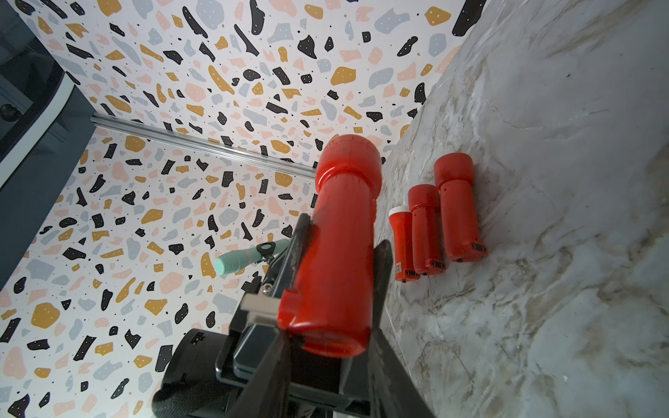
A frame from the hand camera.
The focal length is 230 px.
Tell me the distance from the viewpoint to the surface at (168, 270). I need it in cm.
around 68.5 centimetres
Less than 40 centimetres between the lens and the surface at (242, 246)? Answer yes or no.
no
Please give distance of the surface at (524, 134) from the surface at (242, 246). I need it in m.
around 0.713 metres
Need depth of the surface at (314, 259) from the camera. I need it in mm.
around 101 millimetres
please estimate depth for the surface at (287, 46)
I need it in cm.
around 49.1 centimetres
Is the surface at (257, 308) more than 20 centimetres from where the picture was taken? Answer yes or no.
no
